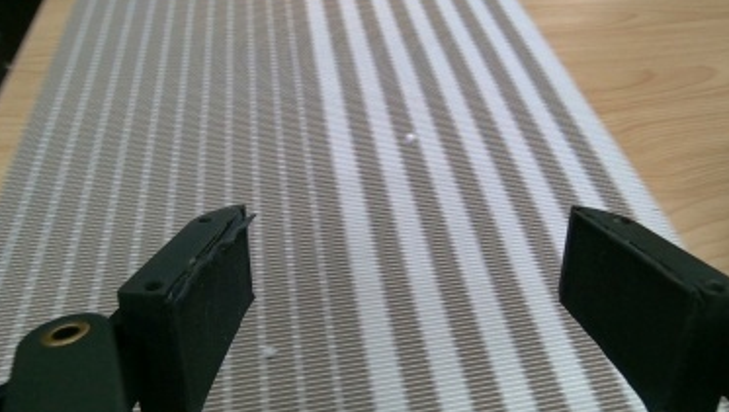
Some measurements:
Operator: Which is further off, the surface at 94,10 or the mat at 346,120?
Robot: The surface at 94,10.
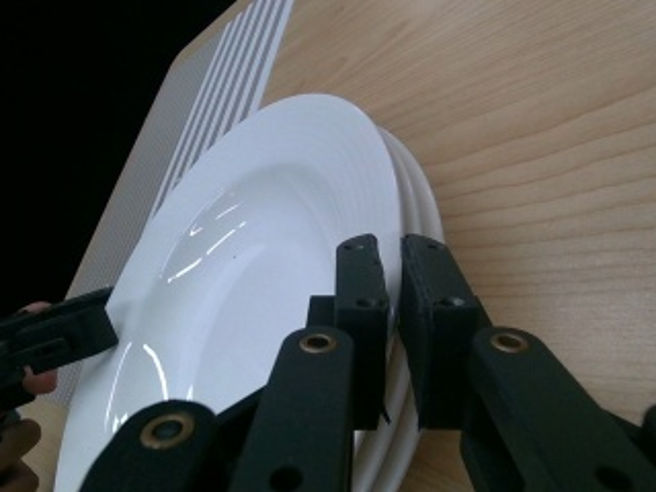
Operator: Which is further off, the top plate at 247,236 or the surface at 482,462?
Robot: The top plate at 247,236.
